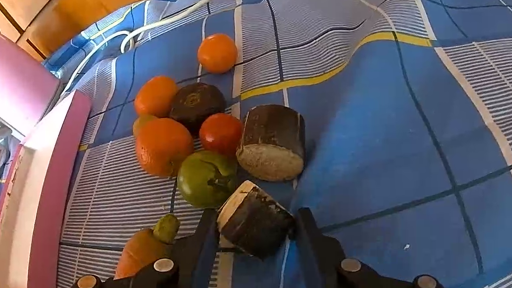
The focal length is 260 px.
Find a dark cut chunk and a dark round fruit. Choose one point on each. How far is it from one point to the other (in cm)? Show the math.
Dark cut chunk: pixel (258, 227), depth ≈ 10.7 cm
Dark round fruit: pixel (196, 104), depth ≈ 17.9 cm
Gap in the image plane ≈ 7.6 cm
Depth gap = 17.9 − 10.7 = 7.2 cm
Distance = √(gap in the image plane² + depth gap²) = √(7.6² + 7.2²) = 10.5 cm
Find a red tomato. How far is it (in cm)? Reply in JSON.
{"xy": [220, 134], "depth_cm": 15.2}
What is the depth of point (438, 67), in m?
0.140
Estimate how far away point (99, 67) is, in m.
0.313
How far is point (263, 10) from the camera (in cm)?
25.8
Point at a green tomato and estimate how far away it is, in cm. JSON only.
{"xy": [205, 181], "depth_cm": 13.3}
